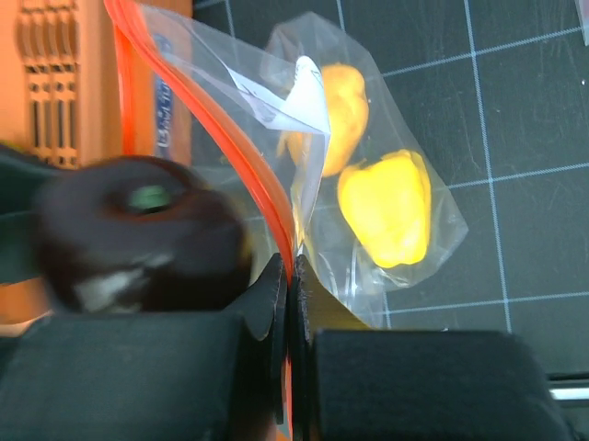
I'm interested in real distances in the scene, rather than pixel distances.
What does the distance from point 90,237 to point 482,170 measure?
30.4cm

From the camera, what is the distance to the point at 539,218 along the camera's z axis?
0.984ft

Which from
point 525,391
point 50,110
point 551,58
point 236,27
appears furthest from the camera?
point 50,110

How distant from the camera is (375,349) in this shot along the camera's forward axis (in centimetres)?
3.2

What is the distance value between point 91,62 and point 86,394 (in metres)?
0.222

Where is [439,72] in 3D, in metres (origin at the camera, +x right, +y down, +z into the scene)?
(0.123, -0.127, 0.306)

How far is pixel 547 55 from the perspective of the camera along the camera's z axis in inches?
11.29

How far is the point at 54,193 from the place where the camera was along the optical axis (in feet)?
0.353

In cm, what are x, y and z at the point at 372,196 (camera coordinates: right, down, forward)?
(6.1, -1.9, 29.0)

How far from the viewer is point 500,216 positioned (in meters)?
0.307

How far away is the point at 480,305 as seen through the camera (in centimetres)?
31.7

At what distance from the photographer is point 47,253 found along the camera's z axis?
0.322 feet

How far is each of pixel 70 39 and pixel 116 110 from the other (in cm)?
22.3

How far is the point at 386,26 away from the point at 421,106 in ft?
0.250

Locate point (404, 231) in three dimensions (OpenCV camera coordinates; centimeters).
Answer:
(8.6, 0.9, 28.5)

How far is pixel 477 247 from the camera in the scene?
12.33 inches

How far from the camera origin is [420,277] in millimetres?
327

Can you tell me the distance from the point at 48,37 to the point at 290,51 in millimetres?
265

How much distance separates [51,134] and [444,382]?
45.6 cm

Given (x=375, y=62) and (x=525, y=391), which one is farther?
(x=375, y=62)

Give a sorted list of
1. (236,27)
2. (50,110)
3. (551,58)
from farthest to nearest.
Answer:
1. (50,110)
2. (236,27)
3. (551,58)
